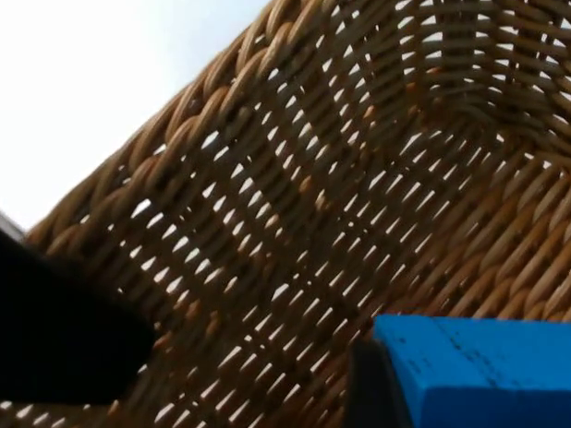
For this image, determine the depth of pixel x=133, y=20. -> About 437 millimeters
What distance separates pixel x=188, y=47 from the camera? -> About 419 millimeters
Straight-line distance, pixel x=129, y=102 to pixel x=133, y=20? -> About 81 millimeters
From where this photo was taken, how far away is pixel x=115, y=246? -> About 151 millimeters
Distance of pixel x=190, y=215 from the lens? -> About 168 millimeters
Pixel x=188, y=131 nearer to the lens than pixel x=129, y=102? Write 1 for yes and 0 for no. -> 1
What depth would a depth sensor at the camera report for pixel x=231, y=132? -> About 161 millimeters
